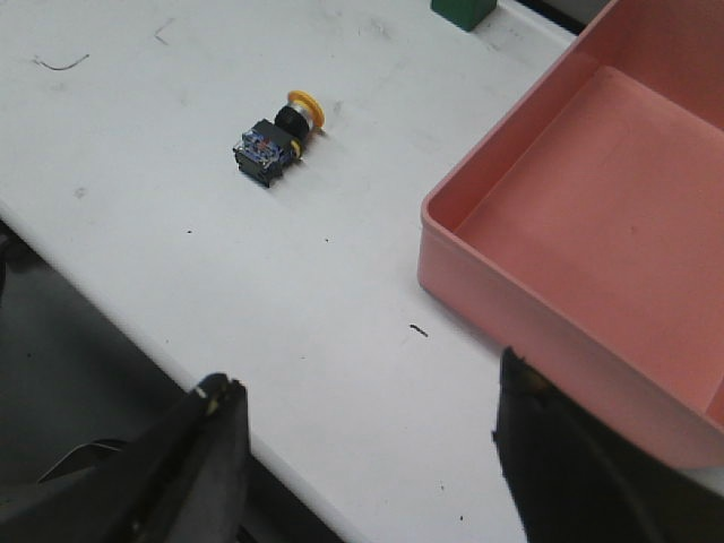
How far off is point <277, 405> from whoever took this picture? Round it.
38 cm
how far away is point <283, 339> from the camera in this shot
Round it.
40 cm
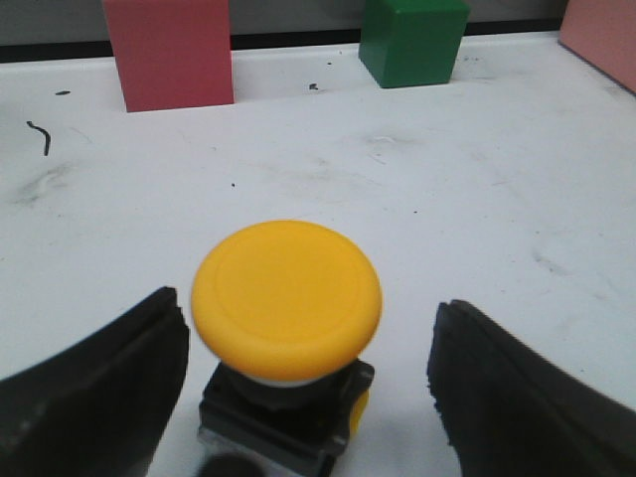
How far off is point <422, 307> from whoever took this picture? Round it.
19 cm
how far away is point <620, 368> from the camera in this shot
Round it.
17 cm
